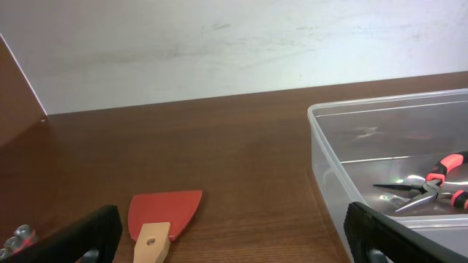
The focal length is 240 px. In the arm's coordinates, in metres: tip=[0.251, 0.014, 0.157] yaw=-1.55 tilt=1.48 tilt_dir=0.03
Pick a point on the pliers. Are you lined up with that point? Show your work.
Pliers: pixel (429, 188)
Spot straight below the gripper: below the image
Offset right in the image ≈ 0.217 m
Offset up in the image ≈ 0.142 m
Image right, in the arm's axes = (cos(yaw), sin(yaw)) = (cos(-1.55), sin(-1.55)) = (0.021, -1.000)
Image up, in the arm's axes = (-sin(yaw), cos(yaw)) = (1.000, 0.021)
Move = offset right * image right + offset up * image up = 0.217 * (0.021, -1.000) + 0.142 * (1.000, 0.021) = (0.147, -0.214) m
Target = tip + move = (0.251, 0.014) + (0.147, -0.214) = (0.398, -0.200) m
Length of the move = sqrt(0.147^2 + (-0.214)^2) = 0.260 m
Lined up (within 0.02 m)? 0.260 >= 0.02, so no
